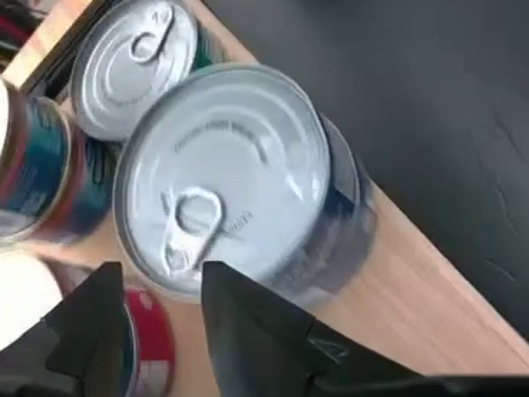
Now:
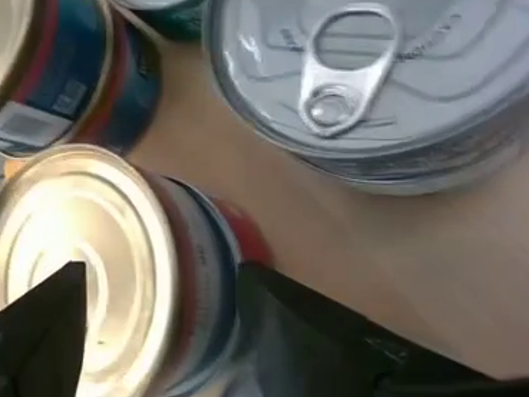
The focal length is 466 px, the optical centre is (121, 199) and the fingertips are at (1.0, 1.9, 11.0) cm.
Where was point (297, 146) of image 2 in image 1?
[156, 278]
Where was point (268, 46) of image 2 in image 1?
[152, 201]
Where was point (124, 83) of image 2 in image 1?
[80, 189]
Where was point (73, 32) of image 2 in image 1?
[36, 159]
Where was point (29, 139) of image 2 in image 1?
[4, 228]
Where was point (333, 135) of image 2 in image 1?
[176, 275]
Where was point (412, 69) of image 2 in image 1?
[224, 241]
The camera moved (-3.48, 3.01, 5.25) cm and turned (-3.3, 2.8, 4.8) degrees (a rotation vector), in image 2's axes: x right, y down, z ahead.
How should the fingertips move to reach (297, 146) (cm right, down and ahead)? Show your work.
In image 1: (156, 278)
Lens distortion: small
Corrected for the turn = (156, 278) rotated by (3.3, -2.8, -4.8) degrees = (138, 248)
Parallax in x = 138 - 297 = -159 px
Pixels from centre = 138 - 121 = 17 px
Depth = (focal length * move right - pixels from centre * move ahead) / parallax = (466 * (-3.48) - 17 * 5.25) / (-159) = (-1621.68 - 89.25) / (-159) = -1710.93 / (-159) = 10.8 cm
Right of the camera = (x - centre x) * depth / focal length = (297 - 121) * 10.8 / 466 = 4.1 cm
Down from the camera = (y - centre y) * depth / focal length = (146 - 199) * 10.8 / 466 = -1.2 cm
From the fingertips = (right, down, depth) - fingertips = (4.1, -1.2, 10.8) - (1.0, 1.9, 11.0) = (3.1, -3.1, -0.2) cm
Between the fingers? no
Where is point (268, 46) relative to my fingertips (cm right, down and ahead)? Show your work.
In image 1: (152, 201)
Lens distortion: small
Corrected for the turn = (152, 201) rotated by (3.3, -2.8, -4.8) degrees = (128, 173)
Parallax in x = 128 - 268 = -140 px
Pixels from centre = 128 - 121 = 7 px
Depth = (focal length * move right - pixels from centre * move ahead) / parallax = (466 * (-3.48) - 7 * 5.25) / (-140) = (-1621.68 - 36.75) / (-140) = -1658.43 / (-140) = 11.8 cm
Right of the camera = (x - centre x) * depth / focal length = (268 - 121) * 11.8 / 466 = 3.7 cm
Down from the camera = (y - centre y) * depth / focal length = (46 - 199) * 11.8 / 466 = -3.9 cm
From the fingertips = (right, down, depth) - fingertips = (3.7, -3.9, 11.8) - (1.0, 1.9, 11.0) = (2.7, -5.8, 0.8) cm
Between the fingers? no
